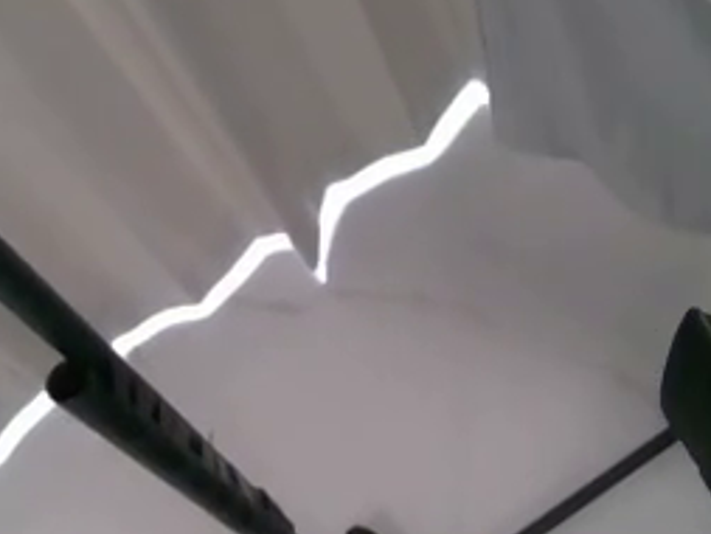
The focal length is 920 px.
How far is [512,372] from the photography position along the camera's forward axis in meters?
1.19

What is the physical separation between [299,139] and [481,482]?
54.6 cm

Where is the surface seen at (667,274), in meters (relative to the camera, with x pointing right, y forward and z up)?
(0.388, 1.205, -0.013)

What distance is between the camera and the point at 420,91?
1.38 metres

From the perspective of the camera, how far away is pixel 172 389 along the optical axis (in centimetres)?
133.6

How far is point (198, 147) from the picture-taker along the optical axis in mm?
1246

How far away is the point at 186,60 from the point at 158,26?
60 mm

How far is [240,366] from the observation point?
1.32 meters

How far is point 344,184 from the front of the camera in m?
1.42

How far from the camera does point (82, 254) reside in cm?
126.4

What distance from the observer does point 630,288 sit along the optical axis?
120.8 centimetres

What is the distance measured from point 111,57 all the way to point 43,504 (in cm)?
66.5

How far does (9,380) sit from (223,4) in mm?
614

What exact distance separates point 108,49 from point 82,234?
277 millimetres

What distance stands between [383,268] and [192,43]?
41.9 cm

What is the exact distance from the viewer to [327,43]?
4.081 ft

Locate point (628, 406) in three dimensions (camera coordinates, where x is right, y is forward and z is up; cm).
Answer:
(32.1, 111.9, -17.0)

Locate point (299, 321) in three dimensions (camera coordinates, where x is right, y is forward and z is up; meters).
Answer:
(-0.086, 1.332, -0.082)
